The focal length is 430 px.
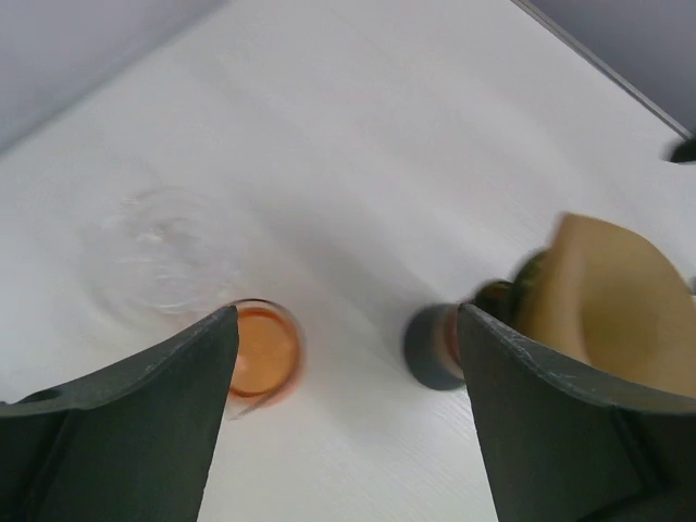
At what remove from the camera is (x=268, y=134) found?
1.594 ft

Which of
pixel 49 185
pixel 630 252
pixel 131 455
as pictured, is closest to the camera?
pixel 131 455

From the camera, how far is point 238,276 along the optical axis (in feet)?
1.432

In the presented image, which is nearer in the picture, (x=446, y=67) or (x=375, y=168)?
(x=375, y=168)

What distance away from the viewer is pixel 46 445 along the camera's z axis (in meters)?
0.056

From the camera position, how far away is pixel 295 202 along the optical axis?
1.538 feet

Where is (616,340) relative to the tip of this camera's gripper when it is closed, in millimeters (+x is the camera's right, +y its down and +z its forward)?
(164, 29, 108)

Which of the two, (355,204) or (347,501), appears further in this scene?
(355,204)

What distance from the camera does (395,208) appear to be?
1.597 ft

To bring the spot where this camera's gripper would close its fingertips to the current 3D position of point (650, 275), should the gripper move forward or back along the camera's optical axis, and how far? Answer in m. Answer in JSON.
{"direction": "forward", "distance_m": 0.097}

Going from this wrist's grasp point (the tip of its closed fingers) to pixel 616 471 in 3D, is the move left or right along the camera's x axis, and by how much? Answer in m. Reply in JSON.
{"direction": "right", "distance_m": 0.041}

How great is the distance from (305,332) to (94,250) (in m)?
0.225

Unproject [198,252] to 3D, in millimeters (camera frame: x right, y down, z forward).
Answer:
(-158, -12, 436)

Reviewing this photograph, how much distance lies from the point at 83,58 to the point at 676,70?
776 mm

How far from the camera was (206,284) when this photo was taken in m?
0.428

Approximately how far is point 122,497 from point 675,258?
64.8cm

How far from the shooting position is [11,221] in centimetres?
41.4

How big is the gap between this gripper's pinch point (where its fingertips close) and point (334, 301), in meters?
0.297

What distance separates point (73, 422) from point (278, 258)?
390 mm

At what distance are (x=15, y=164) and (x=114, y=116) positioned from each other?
10.8cm

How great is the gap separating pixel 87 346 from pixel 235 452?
0.561ft

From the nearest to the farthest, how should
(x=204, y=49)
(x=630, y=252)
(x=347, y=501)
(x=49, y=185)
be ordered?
1. (x=630, y=252)
2. (x=347, y=501)
3. (x=49, y=185)
4. (x=204, y=49)

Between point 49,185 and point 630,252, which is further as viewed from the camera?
point 49,185

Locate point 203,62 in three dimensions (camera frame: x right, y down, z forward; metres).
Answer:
(-0.175, -0.239, 0.498)

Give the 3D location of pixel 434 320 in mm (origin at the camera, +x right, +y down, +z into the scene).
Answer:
(81, 55, 416)

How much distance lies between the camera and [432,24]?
1.875ft

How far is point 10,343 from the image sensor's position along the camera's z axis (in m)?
0.385
